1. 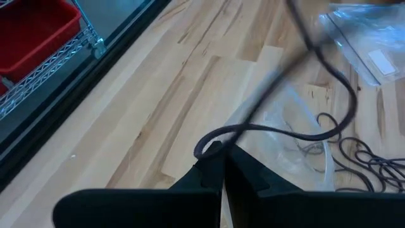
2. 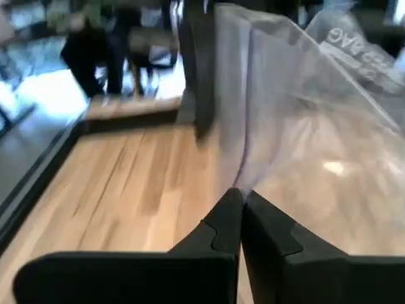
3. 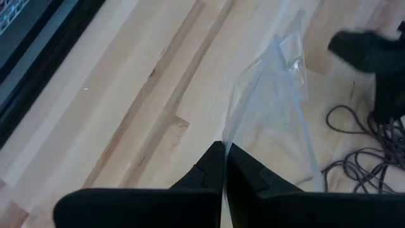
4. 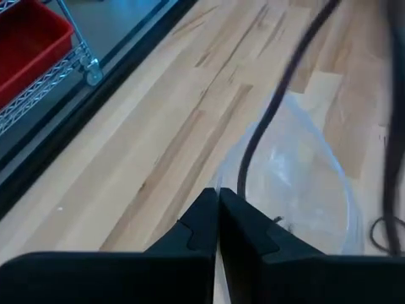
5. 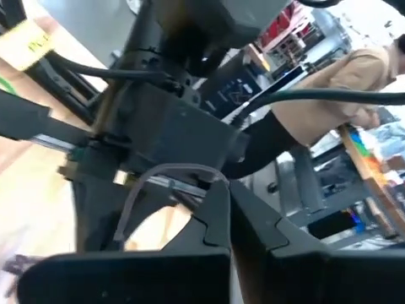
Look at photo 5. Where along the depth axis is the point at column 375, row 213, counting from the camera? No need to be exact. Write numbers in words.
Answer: two hundred sixty-three centimetres
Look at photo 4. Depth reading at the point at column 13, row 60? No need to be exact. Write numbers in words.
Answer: one hundred thirty-seven centimetres
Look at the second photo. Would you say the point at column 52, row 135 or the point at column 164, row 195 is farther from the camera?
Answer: the point at column 52, row 135
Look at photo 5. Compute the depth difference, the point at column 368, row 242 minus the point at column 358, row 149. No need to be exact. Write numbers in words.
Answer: one hundred twenty-five centimetres
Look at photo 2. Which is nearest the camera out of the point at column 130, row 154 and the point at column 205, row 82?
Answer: the point at column 205, row 82
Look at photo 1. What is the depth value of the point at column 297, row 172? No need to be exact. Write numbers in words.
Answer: twenty-six centimetres
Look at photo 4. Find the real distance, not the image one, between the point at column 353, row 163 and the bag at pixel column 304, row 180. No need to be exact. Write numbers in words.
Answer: six centimetres
